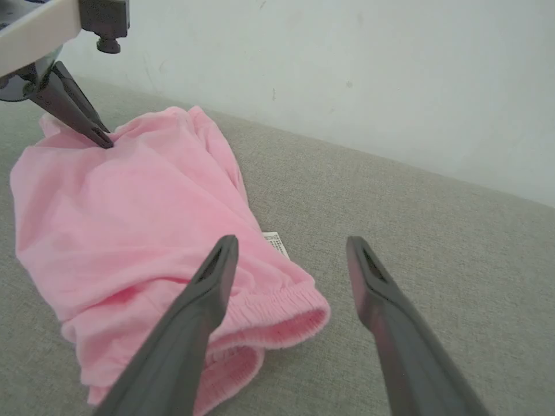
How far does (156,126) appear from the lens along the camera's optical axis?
0.298 meters

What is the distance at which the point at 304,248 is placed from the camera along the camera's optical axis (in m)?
0.228

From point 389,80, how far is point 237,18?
0.256m

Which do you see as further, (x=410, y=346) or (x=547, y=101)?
(x=547, y=101)

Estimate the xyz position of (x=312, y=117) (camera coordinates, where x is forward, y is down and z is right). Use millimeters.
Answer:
(511, -163, 63)

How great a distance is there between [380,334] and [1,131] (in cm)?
41.4

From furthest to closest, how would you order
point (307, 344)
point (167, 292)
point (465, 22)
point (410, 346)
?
point (465, 22), point (307, 344), point (167, 292), point (410, 346)

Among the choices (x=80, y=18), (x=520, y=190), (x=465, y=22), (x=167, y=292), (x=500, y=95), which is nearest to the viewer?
(x=167, y=292)

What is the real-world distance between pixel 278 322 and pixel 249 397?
5.1cm

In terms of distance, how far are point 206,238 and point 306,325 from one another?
8.4 cm

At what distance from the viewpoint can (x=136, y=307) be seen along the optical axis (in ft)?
0.474

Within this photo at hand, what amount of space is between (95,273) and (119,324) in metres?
0.040

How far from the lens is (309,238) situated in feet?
0.774

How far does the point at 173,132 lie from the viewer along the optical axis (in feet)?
0.955

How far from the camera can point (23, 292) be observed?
7.28 inches

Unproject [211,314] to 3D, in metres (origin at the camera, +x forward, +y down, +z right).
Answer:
(0.083, 0.031, -0.019)

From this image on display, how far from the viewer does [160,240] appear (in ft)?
0.620

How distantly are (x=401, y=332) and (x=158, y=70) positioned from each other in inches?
25.09

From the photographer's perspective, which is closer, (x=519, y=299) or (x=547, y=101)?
(x=519, y=299)

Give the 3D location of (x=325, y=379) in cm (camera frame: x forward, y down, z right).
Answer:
(16.4, 10.0, 2.8)

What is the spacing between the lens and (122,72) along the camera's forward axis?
59.9 centimetres

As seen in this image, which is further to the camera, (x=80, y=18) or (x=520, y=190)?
(x=520, y=190)

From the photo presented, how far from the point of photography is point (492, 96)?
38.4 cm
